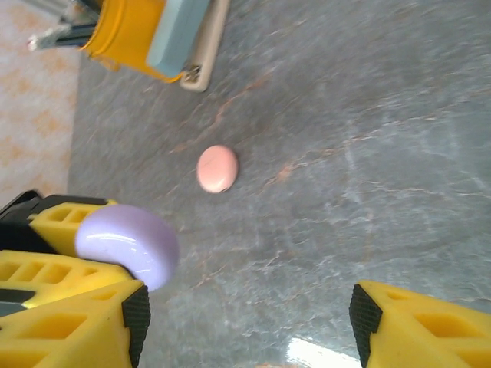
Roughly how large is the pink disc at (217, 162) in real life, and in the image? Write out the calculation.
Actual size ≈ 4.8 cm
Opposite edges: (217, 146), (217, 192)
Apparent size = 192 - 146 = 46 px
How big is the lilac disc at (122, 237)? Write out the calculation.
Actual size ≈ 4.6 cm
Opposite edges: (84, 220), (176, 263)
Apparent size = √((176 - 84)² + (263 - 220)²) = 102 px
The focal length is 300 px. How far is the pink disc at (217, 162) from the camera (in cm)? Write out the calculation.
Depth = focal length × actual size / apparent size = 300 × 4.8 / 46 = 31.3 cm
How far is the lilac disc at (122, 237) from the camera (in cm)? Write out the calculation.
Depth = focal length × actual size / apparent size = 300 × 4.6 / 102 = 13.5 cm
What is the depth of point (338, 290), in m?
0.23
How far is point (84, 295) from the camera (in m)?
0.08
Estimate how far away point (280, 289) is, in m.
0.27
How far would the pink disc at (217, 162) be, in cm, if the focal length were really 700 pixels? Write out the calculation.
Depth = focal length × actual size / apparent size = 700 × 4.8 / 46 = 73.0 cm
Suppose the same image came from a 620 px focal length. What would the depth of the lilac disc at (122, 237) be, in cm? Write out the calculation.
Depth = focal length × actual size / apparent size = 620 × 4.6 / 102 = 28.0 cm
